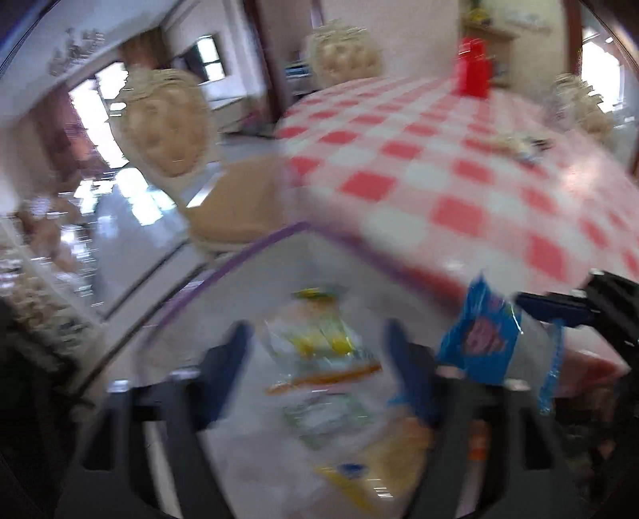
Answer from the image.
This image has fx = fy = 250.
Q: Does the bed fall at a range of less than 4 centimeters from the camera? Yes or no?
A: No bed visible.
Q: Compute the depth of the blue packet in camera coordinates. Report lengths in cm.
A: 9.0
